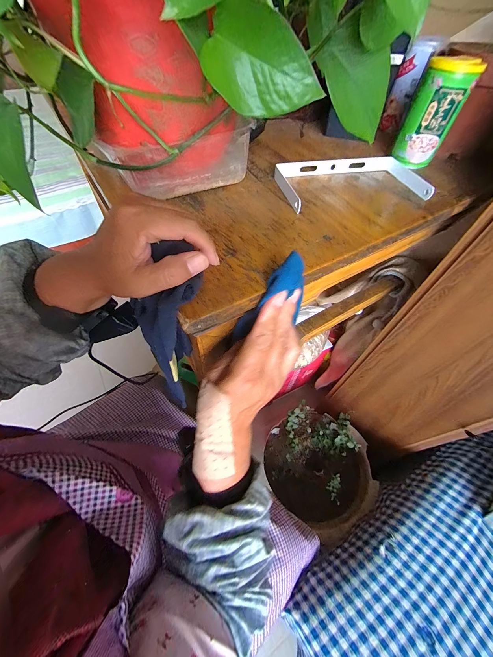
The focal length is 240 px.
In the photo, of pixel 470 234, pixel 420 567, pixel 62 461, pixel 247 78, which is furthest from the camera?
pixel 420 567

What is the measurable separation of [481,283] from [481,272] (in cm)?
1.7

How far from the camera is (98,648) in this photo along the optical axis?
0.157 meters

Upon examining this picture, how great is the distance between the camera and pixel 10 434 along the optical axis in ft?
0.826

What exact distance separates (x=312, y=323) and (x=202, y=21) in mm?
385

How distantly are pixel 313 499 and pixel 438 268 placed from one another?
2.333 ft

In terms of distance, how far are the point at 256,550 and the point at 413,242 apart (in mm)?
468

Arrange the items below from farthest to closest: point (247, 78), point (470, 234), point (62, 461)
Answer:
1. point (470, 234)
2. point (62, 461)
3. point (247, 78)

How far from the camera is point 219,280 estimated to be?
0.223 m

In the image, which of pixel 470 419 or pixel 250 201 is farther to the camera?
pixel 470 419

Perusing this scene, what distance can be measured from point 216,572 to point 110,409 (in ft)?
1.364

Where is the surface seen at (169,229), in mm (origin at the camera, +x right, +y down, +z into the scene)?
(-59, -75, 185)

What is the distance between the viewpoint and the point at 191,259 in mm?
187

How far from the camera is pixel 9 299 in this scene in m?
0.210

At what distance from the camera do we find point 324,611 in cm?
40.8

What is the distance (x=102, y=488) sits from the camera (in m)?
0.233

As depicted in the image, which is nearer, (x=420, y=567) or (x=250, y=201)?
(x=250, y=201)

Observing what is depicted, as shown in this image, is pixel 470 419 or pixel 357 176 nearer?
pixel 357 176

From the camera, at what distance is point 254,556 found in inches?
9.45

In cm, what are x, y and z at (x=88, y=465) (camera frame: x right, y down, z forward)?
(-17.6, 15.2, 27.1)

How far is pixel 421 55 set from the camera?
1.319 feet

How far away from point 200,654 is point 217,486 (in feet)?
0.355

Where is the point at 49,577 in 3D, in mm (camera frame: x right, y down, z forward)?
(-135, 170, 167)
